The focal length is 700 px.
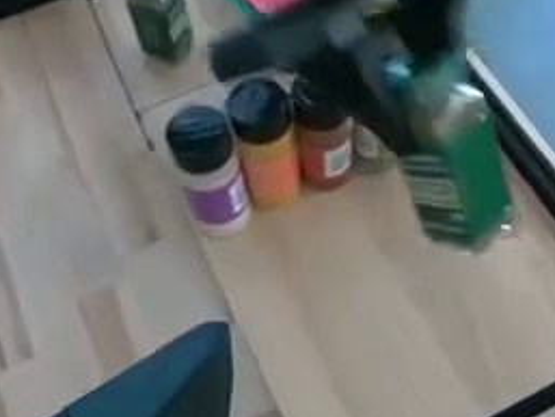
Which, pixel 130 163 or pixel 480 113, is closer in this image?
pixel 480 113

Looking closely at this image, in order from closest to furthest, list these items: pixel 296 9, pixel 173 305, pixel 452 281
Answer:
pixel 296 9 → pixel 452 281 → pixel 173 305

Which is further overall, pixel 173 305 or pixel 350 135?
pixel 173 305

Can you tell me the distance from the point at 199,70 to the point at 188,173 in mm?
260

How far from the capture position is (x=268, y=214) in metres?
0.583

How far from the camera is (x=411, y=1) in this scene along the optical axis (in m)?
0.362

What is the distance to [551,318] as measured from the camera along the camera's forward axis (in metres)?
0.557

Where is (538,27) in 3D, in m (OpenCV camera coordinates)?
(0.684, -0.473, 1.783)

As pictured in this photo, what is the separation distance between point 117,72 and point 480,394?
0.485 m

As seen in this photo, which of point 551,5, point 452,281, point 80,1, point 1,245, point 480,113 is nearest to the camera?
point 480,113

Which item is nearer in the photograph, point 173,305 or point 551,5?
point 173,305

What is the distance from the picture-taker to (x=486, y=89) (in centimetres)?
67.5

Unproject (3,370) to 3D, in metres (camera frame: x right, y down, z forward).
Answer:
(-0.220, 0.131, 0.583)

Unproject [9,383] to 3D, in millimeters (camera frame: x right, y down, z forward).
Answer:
(-213, 141, 577)

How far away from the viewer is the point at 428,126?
350mm

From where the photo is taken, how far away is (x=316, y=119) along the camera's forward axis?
20.00 inches

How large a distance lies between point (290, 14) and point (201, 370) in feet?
0.813

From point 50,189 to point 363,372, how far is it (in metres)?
0.350

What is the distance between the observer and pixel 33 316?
60.6cm

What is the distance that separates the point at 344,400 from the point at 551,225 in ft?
0.831

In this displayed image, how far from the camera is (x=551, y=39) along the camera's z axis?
1751 mm

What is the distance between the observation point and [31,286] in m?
0.621

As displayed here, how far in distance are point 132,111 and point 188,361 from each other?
650 mm
